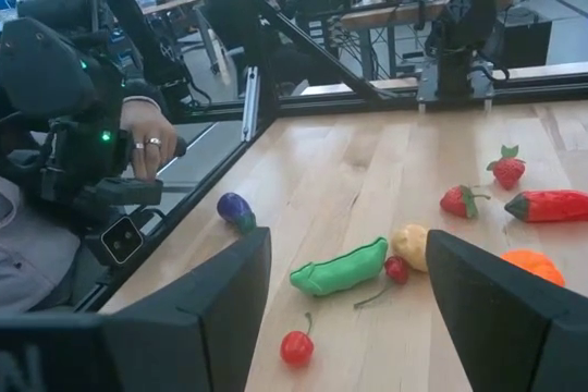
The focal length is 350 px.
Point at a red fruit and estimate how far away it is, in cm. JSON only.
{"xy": [506, 168], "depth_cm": 40.2}
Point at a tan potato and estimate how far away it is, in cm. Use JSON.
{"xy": [409, 237], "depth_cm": 32.3}
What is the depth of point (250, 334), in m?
0.09
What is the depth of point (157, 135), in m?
0.38
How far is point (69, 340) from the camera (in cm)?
3.5
